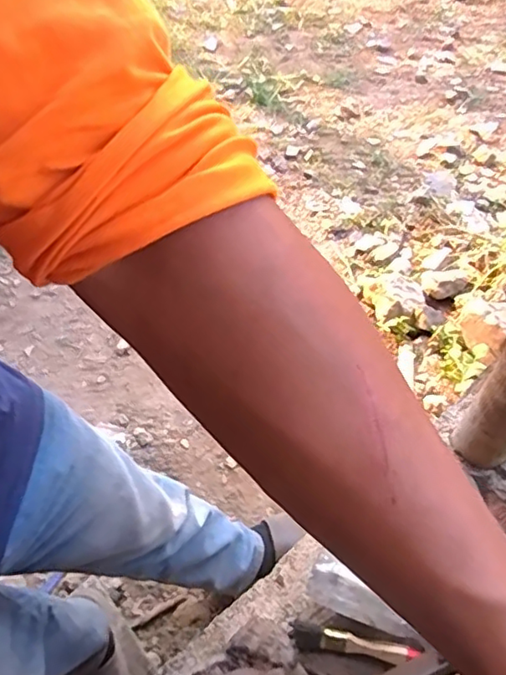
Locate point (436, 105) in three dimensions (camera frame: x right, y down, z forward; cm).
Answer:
(69.7, -88.2, 219.5)

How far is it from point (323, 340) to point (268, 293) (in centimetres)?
2.5

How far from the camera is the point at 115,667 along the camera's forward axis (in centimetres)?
109.8

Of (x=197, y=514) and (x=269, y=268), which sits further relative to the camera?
(x=197, y=514)

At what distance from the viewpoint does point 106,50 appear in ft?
0.554

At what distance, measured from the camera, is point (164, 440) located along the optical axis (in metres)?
1.462

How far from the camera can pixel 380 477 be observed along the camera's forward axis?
20.3 cm

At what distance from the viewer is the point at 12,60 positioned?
6.29 inches

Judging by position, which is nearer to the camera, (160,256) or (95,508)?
(160,256)

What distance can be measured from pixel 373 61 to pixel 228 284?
8.229 feet

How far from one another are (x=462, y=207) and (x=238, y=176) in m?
1.788

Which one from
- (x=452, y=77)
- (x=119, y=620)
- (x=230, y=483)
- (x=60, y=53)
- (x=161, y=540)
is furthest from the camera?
(x=452, y=77)

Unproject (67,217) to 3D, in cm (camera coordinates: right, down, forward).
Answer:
(-5.7, -3.7, 18.0)

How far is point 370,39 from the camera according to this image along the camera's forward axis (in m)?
2.468

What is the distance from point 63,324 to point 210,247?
1679 millimetres

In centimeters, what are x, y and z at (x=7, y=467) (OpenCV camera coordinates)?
(-21.5, 11.4, 52.0)

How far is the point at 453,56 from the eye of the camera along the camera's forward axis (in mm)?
2365

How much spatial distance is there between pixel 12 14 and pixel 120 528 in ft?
2.144

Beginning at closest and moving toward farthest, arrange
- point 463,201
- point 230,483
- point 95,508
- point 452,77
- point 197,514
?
point 95,508 < point 197,514 < point 230,483 < point 463,201 < point 452,77

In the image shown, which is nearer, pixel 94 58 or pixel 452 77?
pixel 94 58

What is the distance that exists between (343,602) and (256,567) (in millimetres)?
430

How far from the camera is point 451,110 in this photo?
2164mm

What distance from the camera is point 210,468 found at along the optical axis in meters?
1.406
